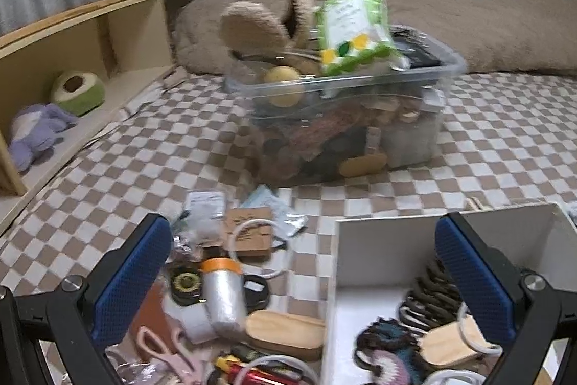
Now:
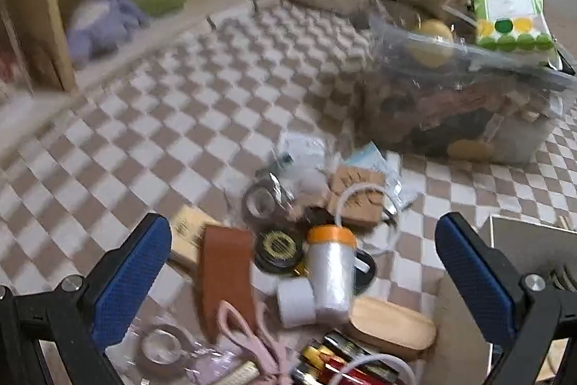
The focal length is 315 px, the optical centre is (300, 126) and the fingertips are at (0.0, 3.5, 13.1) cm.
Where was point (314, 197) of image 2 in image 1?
[212, 239]
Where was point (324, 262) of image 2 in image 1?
[212, 287]
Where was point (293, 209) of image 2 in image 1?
[194, 252]
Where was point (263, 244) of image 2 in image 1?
[174, 283]
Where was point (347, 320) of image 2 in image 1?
[243, 331]
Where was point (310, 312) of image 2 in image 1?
[209, 328]
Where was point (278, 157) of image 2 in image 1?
[181, 214]
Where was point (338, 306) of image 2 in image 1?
[227, 319]
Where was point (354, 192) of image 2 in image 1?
[244, 229]
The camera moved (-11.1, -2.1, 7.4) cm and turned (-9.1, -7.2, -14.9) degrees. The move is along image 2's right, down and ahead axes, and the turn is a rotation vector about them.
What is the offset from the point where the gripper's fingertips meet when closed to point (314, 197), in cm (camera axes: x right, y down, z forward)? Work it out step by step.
Same point in image 1: (212, 239)
Lens distortion: too large to triangulate
Estimated depth ≈ 34.8 cm
Right of the camera ≈ 1.5 cm
Down from the camera ≈ 8.0 cm
From the fingertips = (right, down, depth) - fingertips = (1.5, 8.0, 34.8) - (0.0, 3.5, 13.1) = (1.5, 4.5, 21.7) cm
Between the fingers? no
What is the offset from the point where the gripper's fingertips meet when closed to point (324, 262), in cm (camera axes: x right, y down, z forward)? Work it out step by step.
Same point in image 1: (212, 287)
Lens distortion: too large to triangulate
Estimated depth ≈ 25.6 cm
Right of the camera ≈ 2.1 cm
Down from the camera ≈ 11.9 cm
From the fingertips = (right, down, depth) - fingertips = (2.1, 11.9, 25.6) - (0.0, 3.5, 13.1) = (2.1, 8.4, 12.5) cm
Between the fingers? no
